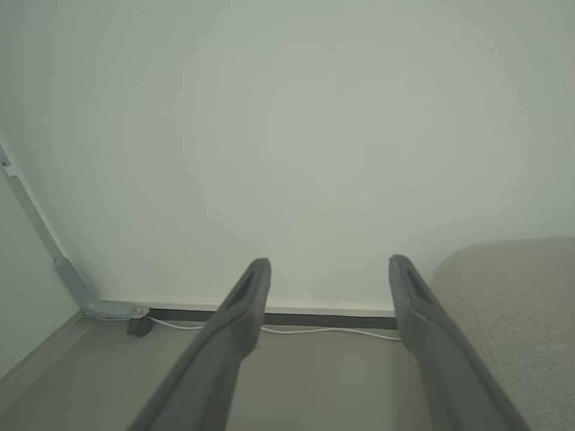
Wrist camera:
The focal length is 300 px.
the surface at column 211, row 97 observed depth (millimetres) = 597
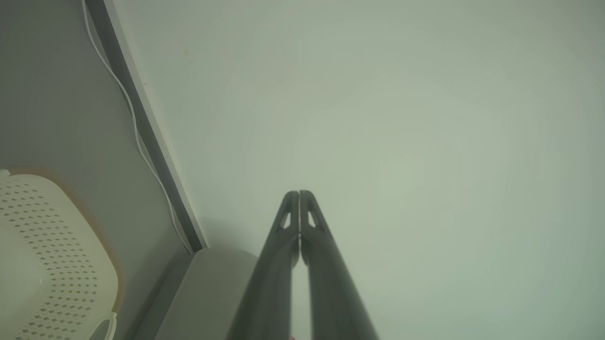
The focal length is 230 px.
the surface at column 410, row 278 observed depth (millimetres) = 945
